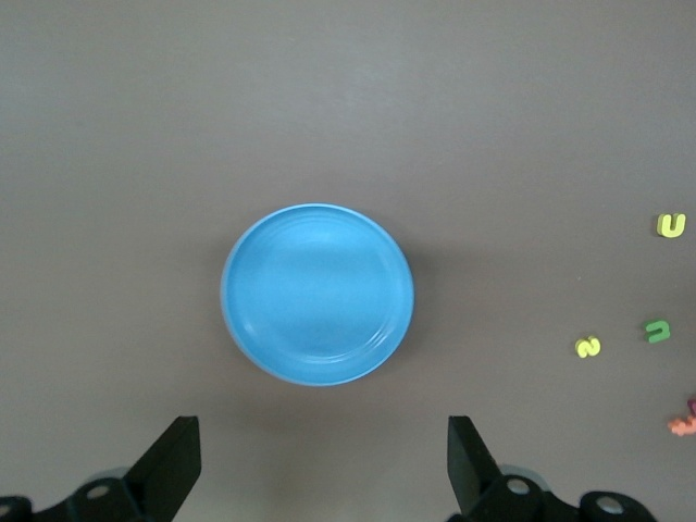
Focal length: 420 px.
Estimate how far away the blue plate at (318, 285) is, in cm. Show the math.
Actual size ≈ 19.6 cm
Opposite edges: (251, 228), (383, 361)
Size in the image = sqrt((383 - 251)^2 + (361 - 228)^2) = 187 px
Distance from the camera = focal length * actual size / size in the image = 420 * 19.6 / 187 = 44.0 cm
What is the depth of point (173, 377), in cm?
48.3
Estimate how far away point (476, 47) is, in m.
0.399
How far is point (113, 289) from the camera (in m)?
0.459
